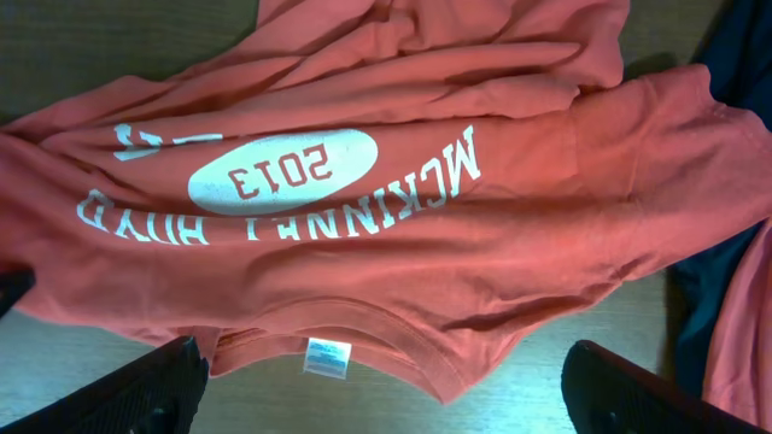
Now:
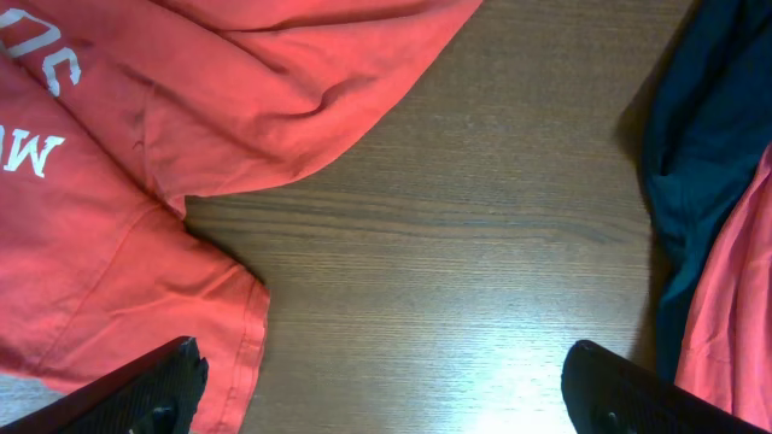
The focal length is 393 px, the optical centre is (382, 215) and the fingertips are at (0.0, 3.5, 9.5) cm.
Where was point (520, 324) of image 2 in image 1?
[536, 361]
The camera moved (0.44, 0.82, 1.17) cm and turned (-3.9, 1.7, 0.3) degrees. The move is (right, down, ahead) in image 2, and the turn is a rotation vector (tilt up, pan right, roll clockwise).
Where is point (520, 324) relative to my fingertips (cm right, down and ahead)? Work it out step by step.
In image 1: (536, 361)
Lens distortion: small
With the camera's turn undone = (536, 361) rotated by (3.9, -1.7, -0.3) degrees = (520, 329)
Parallax in y = 329 - 324 = 5 px, too small to triangulate
Depth: about 32.3 cm
Right of the camera = (x - centre x) * depth / focal length = (520 - 382) * 32.3 / 393 = 11.3 cm
Down from the camera = (y - centre y) * depth / focal length = (324 - 215) * 32.3 / 393 = 9.0 cm
Offset = (right, down, depth) - fingertips = (11.3, 9.0, 32.3) - (0.0, 3.5, 9.5) = (11.3, 5.5, 22.8) cm
Would closing now pinch that exact spot? no
